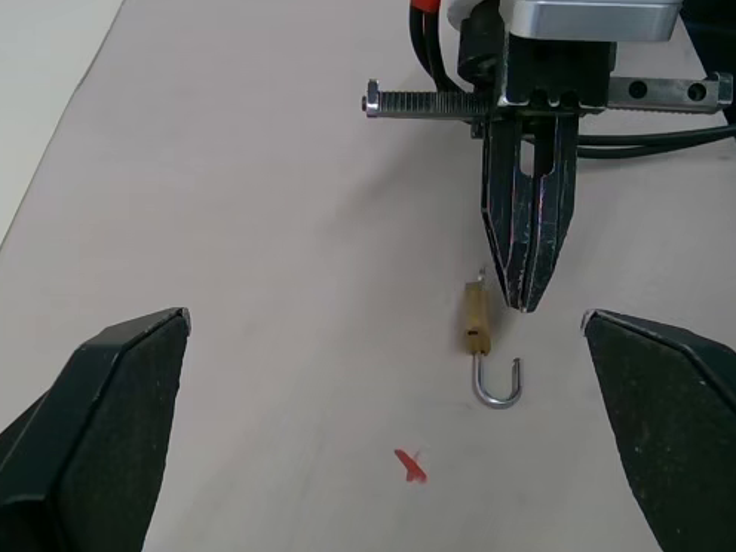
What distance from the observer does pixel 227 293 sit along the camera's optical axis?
27.1cm

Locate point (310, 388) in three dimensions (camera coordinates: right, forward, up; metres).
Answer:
(-0.024, 0.242, -0.047)

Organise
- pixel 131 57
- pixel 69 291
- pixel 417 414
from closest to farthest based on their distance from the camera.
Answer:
pixel 417 414
pixel 69 291
pixel 131 57

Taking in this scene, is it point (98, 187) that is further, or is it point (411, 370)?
point (98, 187)

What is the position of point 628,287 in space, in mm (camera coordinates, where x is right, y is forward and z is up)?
(112, 259, -5)

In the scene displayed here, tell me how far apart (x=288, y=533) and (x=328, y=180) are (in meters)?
0.174

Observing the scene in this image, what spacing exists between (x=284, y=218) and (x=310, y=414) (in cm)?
10.5

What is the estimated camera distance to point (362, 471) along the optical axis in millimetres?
222

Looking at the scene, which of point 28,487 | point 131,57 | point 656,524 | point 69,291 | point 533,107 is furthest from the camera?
point 131,57

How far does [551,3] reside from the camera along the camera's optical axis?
0.503 ft

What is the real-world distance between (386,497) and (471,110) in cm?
14.6

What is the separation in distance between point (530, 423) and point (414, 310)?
67 millimetres

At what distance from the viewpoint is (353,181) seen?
30.5 centimetres

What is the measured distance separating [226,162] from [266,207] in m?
0.043

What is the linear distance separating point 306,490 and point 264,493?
0.016m

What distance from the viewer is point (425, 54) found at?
0.767 ft

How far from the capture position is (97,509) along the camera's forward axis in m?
0.063

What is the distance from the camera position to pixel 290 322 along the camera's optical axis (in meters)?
0.260

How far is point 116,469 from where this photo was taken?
69mm

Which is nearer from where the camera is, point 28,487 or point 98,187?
point 28,487

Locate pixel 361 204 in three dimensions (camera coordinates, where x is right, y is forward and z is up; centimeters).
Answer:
(-0.4, 29.6, 3.6)

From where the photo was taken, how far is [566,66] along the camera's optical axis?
193 millimetres
